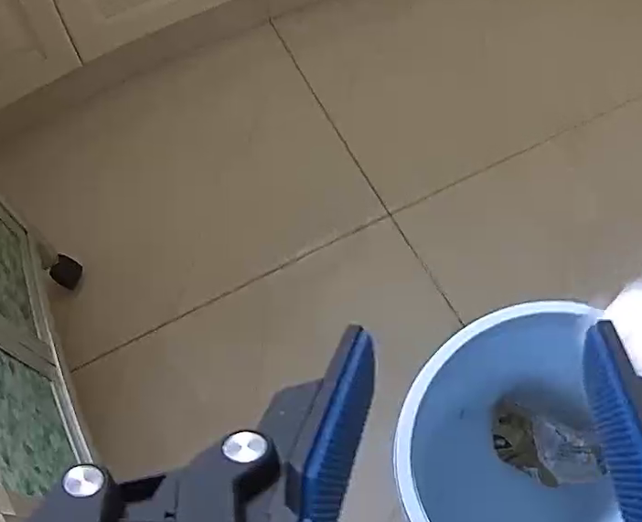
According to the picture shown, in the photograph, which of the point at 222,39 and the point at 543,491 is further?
the point at 222,39

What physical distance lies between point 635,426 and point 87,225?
845 mm

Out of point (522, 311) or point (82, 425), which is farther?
point (82, 425)

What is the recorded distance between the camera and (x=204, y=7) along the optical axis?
88.9 cm

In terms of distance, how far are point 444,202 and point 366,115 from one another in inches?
7.67

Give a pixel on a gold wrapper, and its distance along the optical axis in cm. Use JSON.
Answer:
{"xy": [545, 442], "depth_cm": 53.6}

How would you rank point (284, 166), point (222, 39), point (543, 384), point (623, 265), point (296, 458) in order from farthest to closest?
point (222, 39), point (284, 166), point (623, 265), point (543, 384), point (296, 458)

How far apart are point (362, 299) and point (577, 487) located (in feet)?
1.139

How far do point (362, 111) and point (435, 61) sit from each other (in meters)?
0.165

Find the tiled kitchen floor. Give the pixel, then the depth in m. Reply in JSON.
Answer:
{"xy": [472, 99], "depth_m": 0.846}

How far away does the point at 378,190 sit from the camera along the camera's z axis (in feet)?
2.585

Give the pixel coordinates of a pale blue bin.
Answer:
(435, 510)

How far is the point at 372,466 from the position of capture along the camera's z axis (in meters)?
0.619

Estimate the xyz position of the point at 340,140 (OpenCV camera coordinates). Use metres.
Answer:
(0.027, -0.179, 0.833)

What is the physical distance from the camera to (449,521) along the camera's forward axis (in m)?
0.538

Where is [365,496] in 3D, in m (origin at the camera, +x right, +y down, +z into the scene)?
(0.037, 0.269, 0.605)

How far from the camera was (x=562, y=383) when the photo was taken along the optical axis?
1.674 feet

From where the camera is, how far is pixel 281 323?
71.4 cm

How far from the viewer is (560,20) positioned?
3.005 ft

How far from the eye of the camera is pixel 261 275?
748mm
